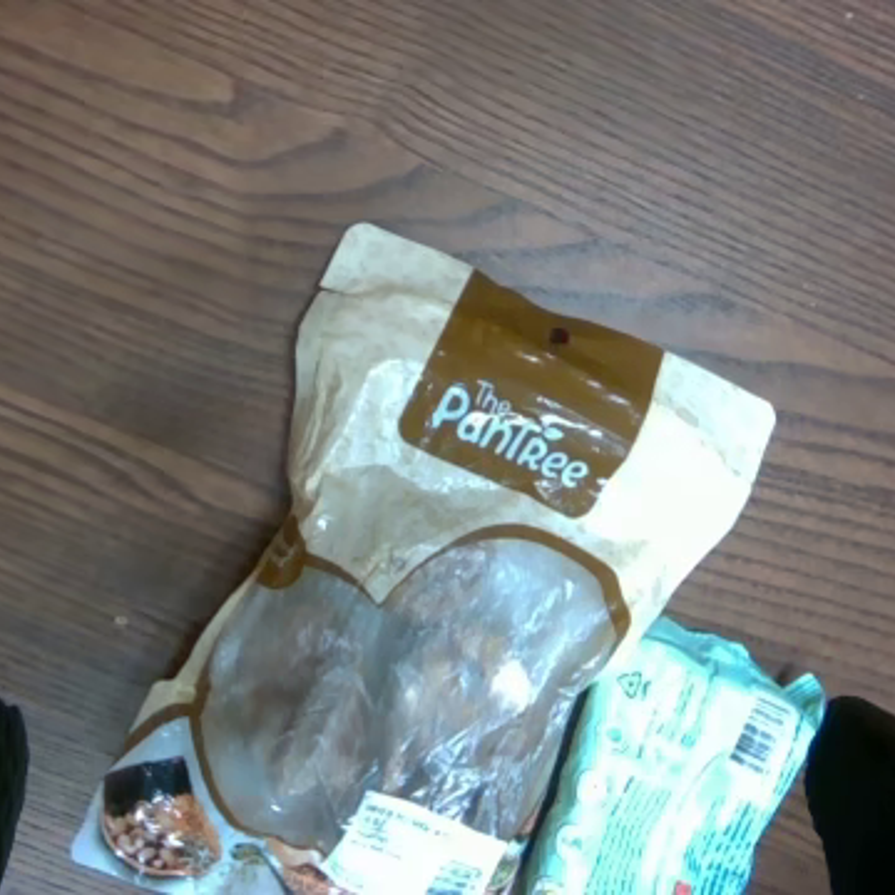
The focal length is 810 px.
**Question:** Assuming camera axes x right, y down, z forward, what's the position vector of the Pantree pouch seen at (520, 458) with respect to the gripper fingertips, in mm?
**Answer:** (37, -31, 156)

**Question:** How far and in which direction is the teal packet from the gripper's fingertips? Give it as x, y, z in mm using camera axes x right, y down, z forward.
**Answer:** (97, 62, 175)

